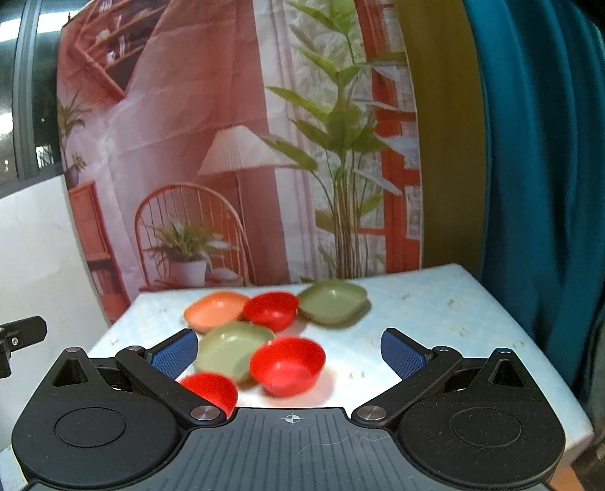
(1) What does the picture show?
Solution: A black gripper faces a table with red, orange and green dishes on a pale cloth, in front of a printed room backdrop and a blue curtain.
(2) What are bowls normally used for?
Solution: Holding or serving food
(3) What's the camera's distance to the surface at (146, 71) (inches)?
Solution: 25.7
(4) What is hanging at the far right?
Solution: A blue curtain
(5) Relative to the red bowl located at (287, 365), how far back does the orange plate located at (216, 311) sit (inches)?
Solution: 8.3
